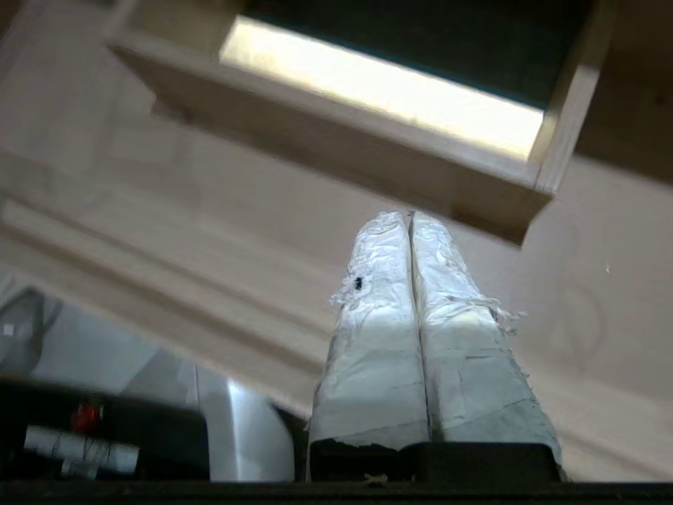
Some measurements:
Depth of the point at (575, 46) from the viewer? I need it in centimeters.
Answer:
about 41.9 cm
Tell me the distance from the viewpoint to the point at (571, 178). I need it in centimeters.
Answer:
about 44.3 cm
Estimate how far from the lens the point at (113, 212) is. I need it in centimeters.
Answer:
about 50.9 cm
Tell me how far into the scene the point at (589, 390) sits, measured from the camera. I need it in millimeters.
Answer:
about 402 mm
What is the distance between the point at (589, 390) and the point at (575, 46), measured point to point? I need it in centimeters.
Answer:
about 32.5 cm
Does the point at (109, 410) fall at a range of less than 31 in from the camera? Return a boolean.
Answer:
true
